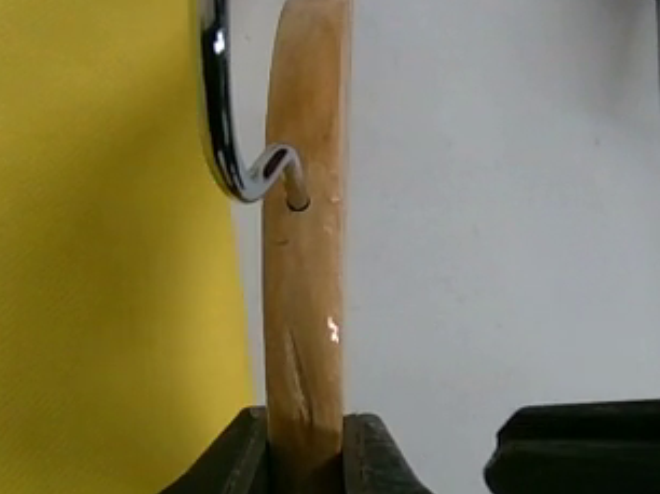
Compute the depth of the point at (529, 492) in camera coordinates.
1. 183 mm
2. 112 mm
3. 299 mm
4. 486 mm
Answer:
1. 183 mm
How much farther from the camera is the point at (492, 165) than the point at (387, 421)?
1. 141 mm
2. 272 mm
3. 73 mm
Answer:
3. 73 mm
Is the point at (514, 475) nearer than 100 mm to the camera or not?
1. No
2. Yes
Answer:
1. No
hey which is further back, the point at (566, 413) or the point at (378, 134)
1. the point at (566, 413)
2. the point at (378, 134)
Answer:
2. the point at (378, 134)
